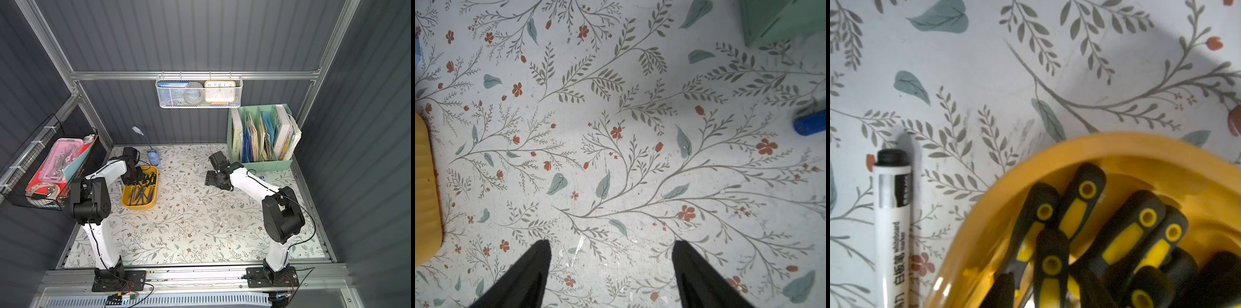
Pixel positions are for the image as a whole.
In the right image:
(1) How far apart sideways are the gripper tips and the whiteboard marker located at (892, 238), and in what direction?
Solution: Left 8.0 centimeters
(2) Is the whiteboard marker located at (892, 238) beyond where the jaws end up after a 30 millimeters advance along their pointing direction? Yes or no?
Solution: No
